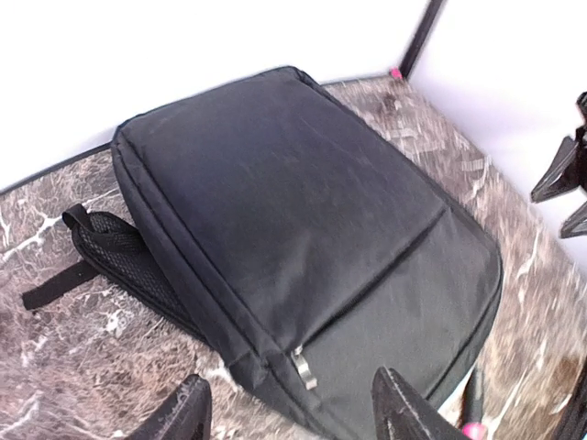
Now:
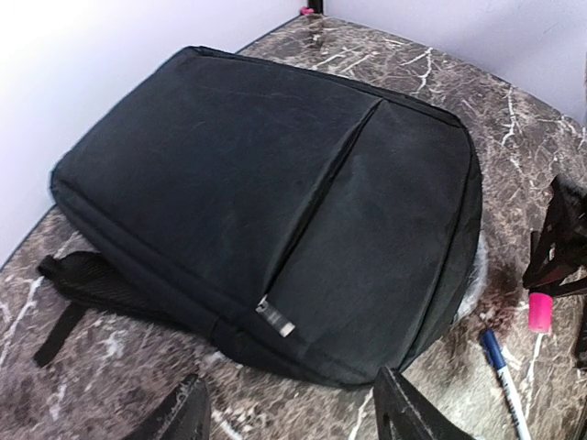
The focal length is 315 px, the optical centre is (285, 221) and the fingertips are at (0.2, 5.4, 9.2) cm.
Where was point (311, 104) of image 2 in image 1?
[394, 188]
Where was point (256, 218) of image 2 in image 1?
[320, 277]
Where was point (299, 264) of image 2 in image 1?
[339, 331]
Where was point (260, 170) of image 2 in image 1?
[337, 235]
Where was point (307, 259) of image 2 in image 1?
[348, 329]
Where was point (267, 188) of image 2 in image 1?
[339, 254]
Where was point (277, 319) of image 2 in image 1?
[305, 370]
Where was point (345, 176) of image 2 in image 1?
[403, 269]
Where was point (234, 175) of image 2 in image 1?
[312, 228]
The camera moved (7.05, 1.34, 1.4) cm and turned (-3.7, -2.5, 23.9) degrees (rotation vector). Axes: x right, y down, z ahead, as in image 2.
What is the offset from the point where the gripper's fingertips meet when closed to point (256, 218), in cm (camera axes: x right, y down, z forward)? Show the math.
Same point in image 1: (320, 277)
Lens distortion: small
Corrected for the turn = (320, 277) rotated by (3.7, 2.5, -23.9) degrees = (349, 235)
Parallax in x = 349 - 256 = 93 px
Pixels from centre = 349 - 285 = 64 px
Depth = (focal length * move right - pixels from centre * move ahead) / parallax = (315 * 7.05 - 64 * 1.4) / 93 = (2220.75 - 89.6) / 93 = 2131.15 / 93 = 22.9 cm
Right of the camera = (x - centre x) * depth / focal length = (256 - 285) * 22.9 / 315 = -2.1 cm
Down from the camera = (y - centre y) * depth / focal length = (218 - 221) * 22.9 / 315 = -0.2 cm
Offset = (right, down, depth) - fingertips = (-2.1, -0.2, 22.9) - (0.2, 5.4, 9.2) = (-2.3, -5.6, 13.7) cm
Would closing now pinch that exact spot? no
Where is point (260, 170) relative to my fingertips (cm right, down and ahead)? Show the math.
Same point in image 1: (337, 235)
Lens distortion: small
Corrected for the turn = (337, 235) rotated by (3.7, 2.5, -23.9) degrees = (348, 190)
Parallax in x = 348 - 260 = 88 px
Pixels from centre = 348 - 285 = 63 px
Depth = (focal length * move right - pixels from centre * move ahead) / parallax = (315 * 7.05 - 63 * 1.4) / 88 = (2220.75 - 88.2) / 88 = 2132.55 / 88 = 24.2 cm
Right of the camera = (x - centre x) * depth / focal length = (260 - 285) * 24.2 / 315 = -1.9 cm
Down from the camera = (y - centre y) * depth / focal length = (170 - 221) * 24.2 / 315 = -3.9 cm
Offset = (right, down, depth) - fingertips = (-1.9, -3.9, 24.2) - (0.2, 5.4, 9.2) = (-2.1, -9.3, 15.0) cm
Would closing now pinch that exact spot? no
